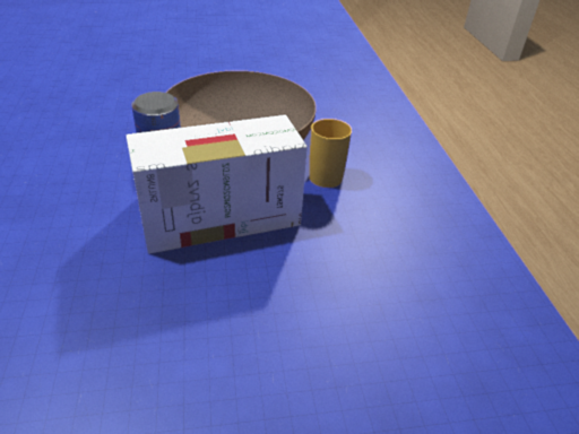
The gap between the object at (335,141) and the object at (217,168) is 4.5 cm.
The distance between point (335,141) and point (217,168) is 17.9 cm.
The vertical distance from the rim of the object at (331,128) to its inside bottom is 7.7 cm.
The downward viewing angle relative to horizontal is 40 degrees.
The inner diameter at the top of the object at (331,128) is 5.1 cm.
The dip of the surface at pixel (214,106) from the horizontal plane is 38 degrees.
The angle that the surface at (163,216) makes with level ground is 90 degrees.
